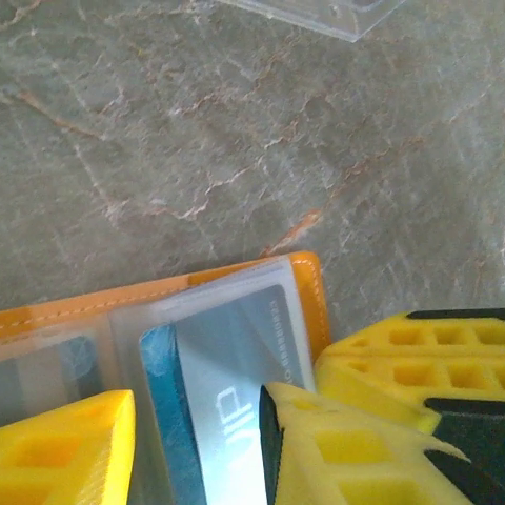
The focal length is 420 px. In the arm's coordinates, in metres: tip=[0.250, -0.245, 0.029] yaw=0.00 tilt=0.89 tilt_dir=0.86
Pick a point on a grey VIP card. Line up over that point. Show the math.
Grey VIP card: at (237, 347)
Spot straight below the gripper: (173, 401)
Offset right in the image: about 0.020 m
Offset up in the image: about 0.012 m
Image right, in the arm's axes = (cos(yaw), sin(yaw)) = (cos(0.00), sin(0.00)) = (1.000, 0.000)
Image up, in the arm's axes = (-sin(yaw), cos(yaw)) = (0.000, 1.000)
Move = offset right * image right + offset up * image up = 0.020 * (1.000, 0.000) + 0.012 * (0.000, 1.000) = (0.020, 0.012) m
Goal = tip + move = (0.250, -0.245) + (0.020, 0.012) = (0.270, -0.233) m
Length of the move = sqrt(0.020^2 + 0.012^2) = 0.023 m
Lined up to begin with (within 0.02 m)? 0.023 >= 0.02, so no
